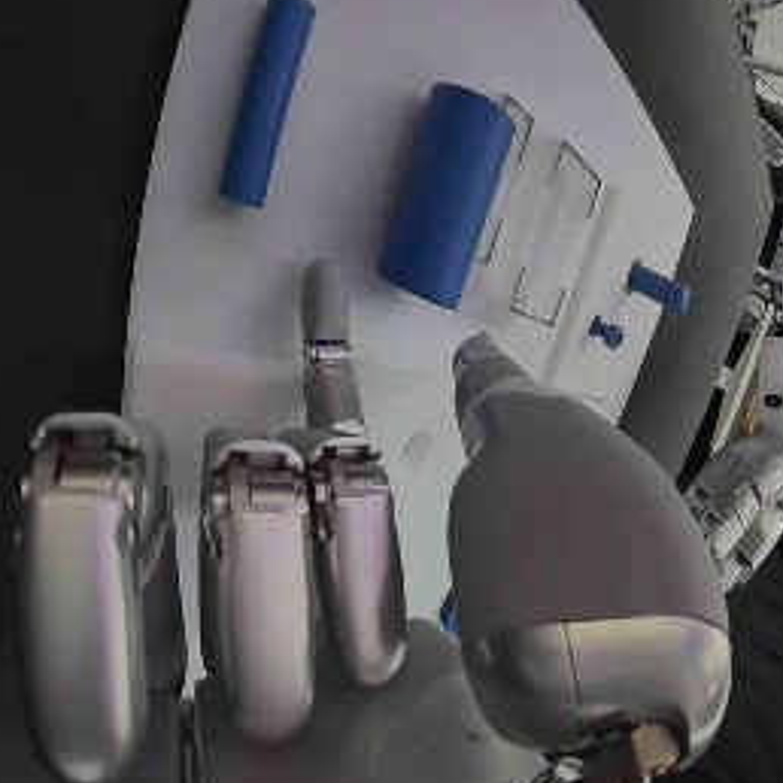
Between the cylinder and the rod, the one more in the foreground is the rod.
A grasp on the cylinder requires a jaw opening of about 0.031 m.
